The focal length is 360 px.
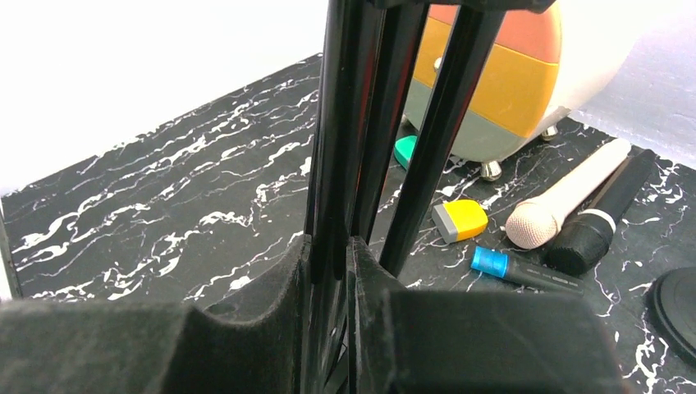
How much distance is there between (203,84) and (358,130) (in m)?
0.604

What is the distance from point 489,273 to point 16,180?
0.645 metres

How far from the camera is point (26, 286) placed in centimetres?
39.0

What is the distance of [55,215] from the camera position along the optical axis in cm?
46.1

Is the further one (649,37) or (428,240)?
(649,37)

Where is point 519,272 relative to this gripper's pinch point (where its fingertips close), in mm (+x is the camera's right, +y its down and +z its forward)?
(178, 54, 201)

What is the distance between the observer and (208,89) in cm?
63.1

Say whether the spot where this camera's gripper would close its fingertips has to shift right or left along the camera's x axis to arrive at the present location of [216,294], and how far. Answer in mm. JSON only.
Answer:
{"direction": "left", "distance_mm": 131}

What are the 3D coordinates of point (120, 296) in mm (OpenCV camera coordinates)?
(-243, 102, 375)

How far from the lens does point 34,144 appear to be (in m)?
0.502

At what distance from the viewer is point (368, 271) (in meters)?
0.100

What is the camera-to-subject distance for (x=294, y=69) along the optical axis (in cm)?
68.1

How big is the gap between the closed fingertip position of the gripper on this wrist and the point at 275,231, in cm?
28.5

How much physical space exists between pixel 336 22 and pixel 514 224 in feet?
1.098

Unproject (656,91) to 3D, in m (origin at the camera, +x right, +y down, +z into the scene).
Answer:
(0.404, -0.143, 0.462)

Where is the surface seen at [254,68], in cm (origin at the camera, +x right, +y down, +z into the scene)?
(-17.8, -25.0, 67.2)

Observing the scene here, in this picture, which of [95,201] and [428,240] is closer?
[428,240]

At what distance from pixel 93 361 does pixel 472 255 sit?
39.0cm

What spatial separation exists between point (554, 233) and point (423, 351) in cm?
38.9

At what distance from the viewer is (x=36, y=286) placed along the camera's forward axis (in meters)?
0.389

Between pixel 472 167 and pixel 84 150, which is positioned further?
pixel 84 150

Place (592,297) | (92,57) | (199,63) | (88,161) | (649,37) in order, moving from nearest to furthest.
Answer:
1. (592,297)
2. (649,37)
3. (92,57)
4. (88,161)
5. (199,63)

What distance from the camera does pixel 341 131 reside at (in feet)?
0.351

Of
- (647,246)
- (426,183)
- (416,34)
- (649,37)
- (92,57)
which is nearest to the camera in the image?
(416,34)

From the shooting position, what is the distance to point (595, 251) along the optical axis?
0.337 meters

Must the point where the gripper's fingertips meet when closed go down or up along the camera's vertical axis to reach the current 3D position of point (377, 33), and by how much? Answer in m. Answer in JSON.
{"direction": "up", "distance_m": 0.064}

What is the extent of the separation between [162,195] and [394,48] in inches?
17.87
